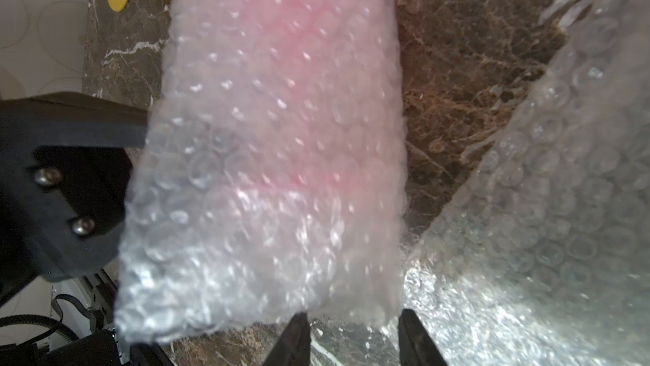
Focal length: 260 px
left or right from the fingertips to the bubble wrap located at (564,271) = Right
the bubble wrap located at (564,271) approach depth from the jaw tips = 20 millimeters
